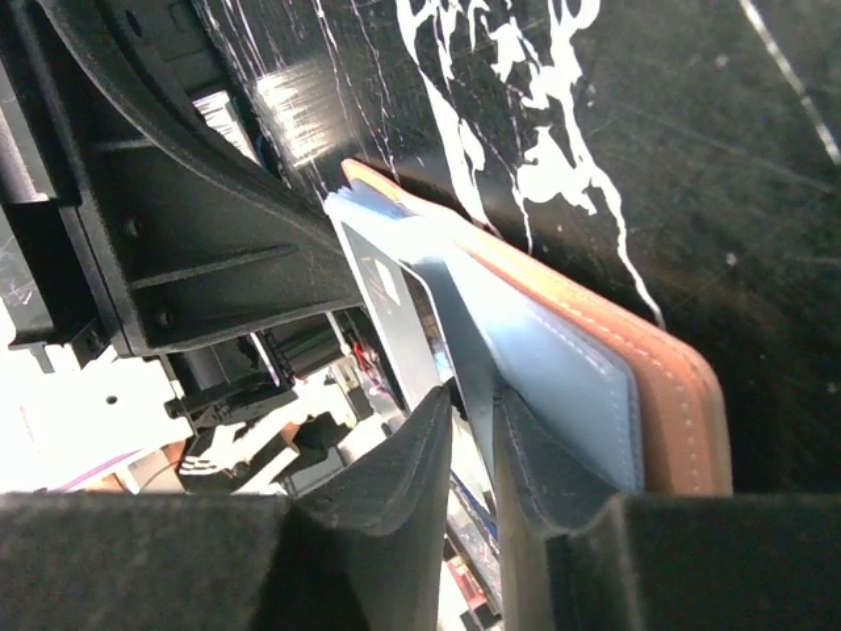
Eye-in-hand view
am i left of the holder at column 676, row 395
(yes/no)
yes
